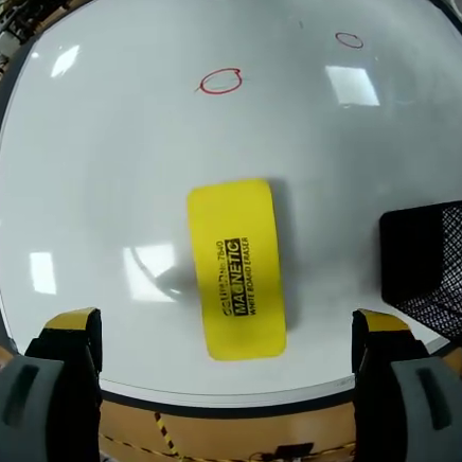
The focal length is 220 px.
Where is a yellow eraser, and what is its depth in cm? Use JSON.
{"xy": [232, 221], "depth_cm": 12.6}
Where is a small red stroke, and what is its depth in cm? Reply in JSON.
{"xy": [229, 71], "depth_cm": 15.9}
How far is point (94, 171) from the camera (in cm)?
16.7
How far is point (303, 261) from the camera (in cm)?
14.5
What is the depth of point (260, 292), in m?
0.121
